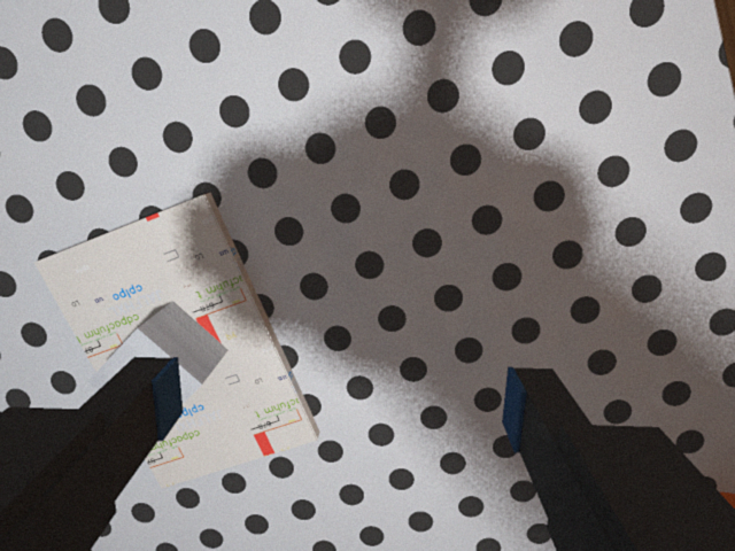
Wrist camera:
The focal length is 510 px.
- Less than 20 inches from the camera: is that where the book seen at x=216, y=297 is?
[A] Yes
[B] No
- A
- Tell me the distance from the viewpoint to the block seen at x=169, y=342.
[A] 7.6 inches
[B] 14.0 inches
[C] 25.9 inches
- B
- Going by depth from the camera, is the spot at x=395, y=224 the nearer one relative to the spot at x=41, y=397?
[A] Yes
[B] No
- A
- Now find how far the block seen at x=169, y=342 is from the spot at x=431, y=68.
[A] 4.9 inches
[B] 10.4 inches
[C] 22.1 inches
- B
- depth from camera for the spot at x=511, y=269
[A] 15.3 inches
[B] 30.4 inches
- A
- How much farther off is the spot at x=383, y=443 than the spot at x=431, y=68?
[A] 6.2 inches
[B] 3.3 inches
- B
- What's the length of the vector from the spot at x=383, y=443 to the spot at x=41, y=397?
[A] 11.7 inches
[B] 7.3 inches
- A
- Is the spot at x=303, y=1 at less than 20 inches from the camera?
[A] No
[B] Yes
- B
